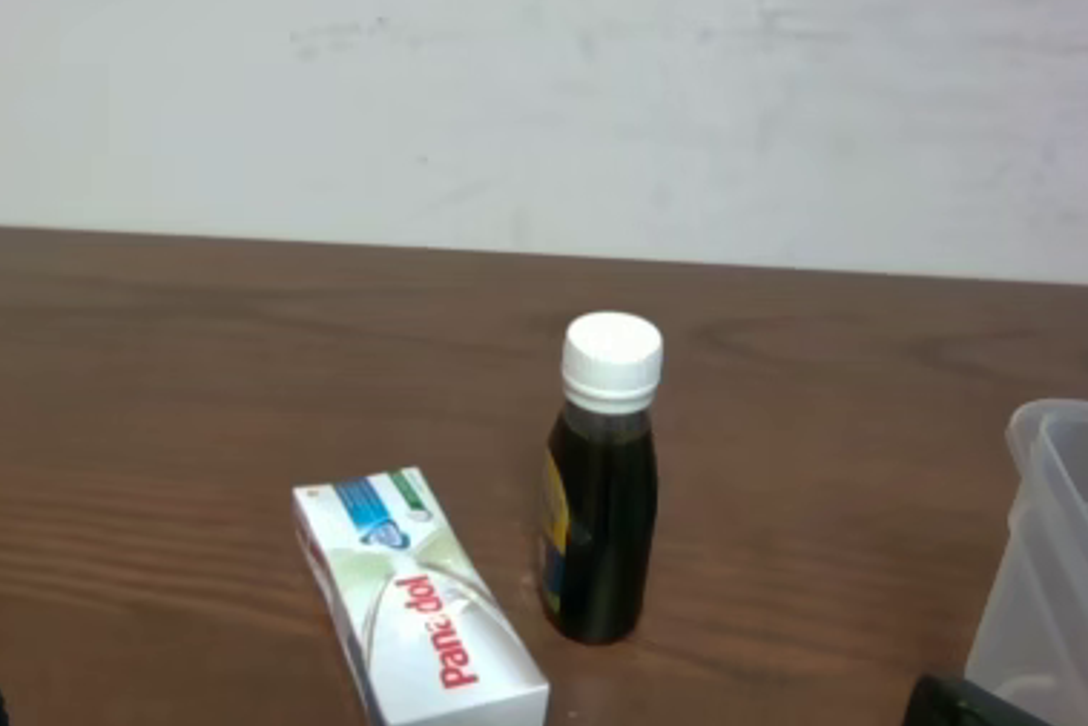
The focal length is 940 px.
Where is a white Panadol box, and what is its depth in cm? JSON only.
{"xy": [449, 681], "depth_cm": 27.3}
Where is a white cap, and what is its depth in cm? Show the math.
Location: (615, 342)
Opposite edges: (612, 314), (612, 414)
Apparent span = 414 − 314 = 100 px
True span ≈ 3.1 cm
Depth = focal length × true span ÷ apparent span = 940 × 3.1 ÷ 100 = 29.1 cm
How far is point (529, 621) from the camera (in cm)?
33.4
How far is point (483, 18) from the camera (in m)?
0.518
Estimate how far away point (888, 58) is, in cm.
50.4
